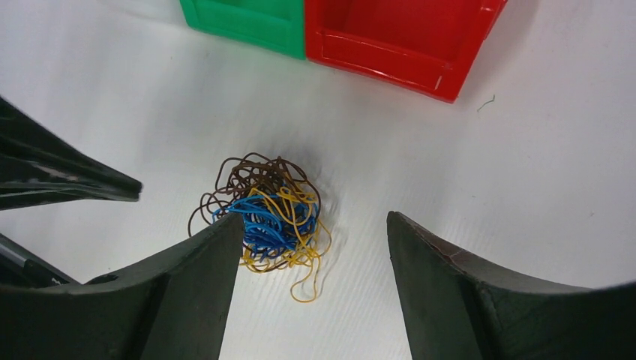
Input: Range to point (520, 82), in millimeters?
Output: The camera is 242 mm from point (520, 82).
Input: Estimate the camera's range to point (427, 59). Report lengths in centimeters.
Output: Maybe 22.0 cm.
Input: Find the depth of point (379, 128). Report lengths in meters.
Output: I'd estimate 0.271 m.
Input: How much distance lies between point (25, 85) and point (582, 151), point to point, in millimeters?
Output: ~580 mm
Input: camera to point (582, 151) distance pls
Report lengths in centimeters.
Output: The camera is 22.9 cm from point (582, 151).
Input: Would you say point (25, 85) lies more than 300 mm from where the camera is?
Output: Yes
